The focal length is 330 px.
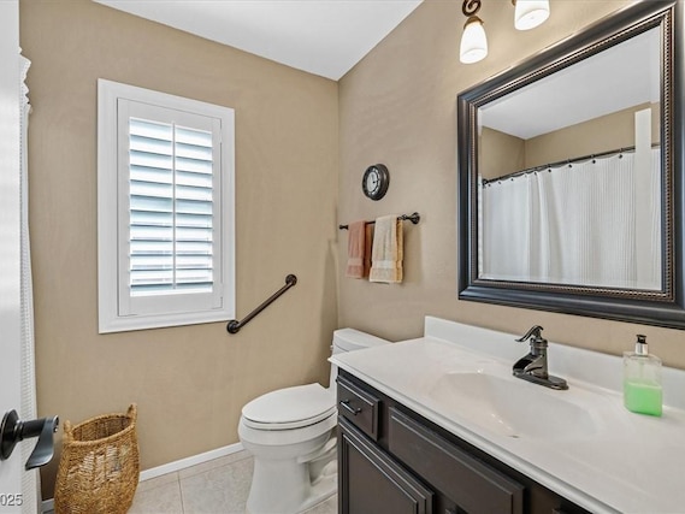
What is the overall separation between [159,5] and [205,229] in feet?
3.90

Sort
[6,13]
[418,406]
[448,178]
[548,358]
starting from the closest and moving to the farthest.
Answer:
1. [6,13]
2. [418,406]
3. [548,358]
4. [448,178]

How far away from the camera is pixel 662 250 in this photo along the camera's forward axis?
886 millimetres

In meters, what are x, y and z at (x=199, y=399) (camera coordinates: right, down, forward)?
(-0.85, 0.84, 1.97)

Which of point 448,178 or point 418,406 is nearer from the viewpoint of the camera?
point 418,406

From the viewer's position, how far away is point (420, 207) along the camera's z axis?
5.54ft

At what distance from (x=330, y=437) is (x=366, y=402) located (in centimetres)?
84

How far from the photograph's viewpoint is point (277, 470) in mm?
1571

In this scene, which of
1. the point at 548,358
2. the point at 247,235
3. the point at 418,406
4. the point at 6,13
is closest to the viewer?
the point at 6,13

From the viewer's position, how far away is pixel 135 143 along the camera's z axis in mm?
1784

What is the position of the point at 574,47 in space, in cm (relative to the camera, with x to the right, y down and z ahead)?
(74, -67, 106)

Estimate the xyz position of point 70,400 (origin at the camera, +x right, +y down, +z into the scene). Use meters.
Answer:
(-1.36, 0.72, 1.65)

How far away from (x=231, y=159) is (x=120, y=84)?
0.65 metres

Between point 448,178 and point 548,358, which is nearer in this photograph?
point 548,358

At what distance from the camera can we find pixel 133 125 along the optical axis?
1785mm

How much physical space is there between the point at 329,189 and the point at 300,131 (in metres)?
0.44

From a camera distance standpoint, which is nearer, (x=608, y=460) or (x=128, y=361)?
(x=608, y=460)

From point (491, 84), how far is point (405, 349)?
1116 millimetres

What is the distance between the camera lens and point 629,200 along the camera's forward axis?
958mm

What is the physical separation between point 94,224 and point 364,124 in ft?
5.35

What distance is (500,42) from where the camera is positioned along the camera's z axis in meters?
1.30

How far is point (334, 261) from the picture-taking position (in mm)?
2433

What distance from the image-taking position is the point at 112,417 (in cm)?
170
